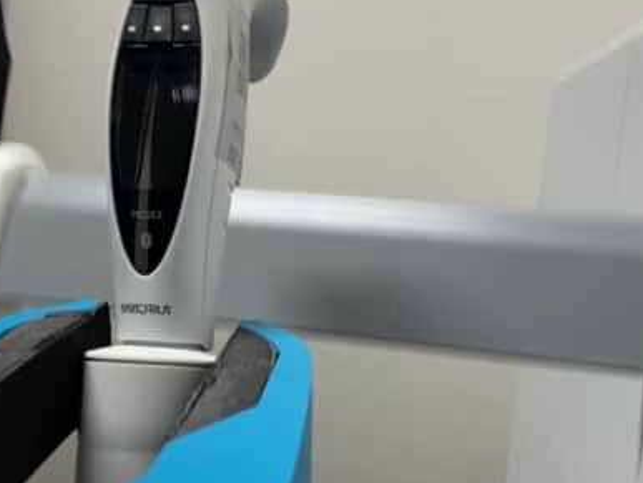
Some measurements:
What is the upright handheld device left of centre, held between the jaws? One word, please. Pipette
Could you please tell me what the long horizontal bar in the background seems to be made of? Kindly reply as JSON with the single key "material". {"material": "metal"}
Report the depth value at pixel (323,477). around 92.7 cm
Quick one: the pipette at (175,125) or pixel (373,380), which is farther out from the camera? pixel (373,380)
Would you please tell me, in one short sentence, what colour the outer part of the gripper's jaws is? The outer part of the jaws is bright blue.
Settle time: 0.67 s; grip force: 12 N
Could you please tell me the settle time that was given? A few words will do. 0.67 s
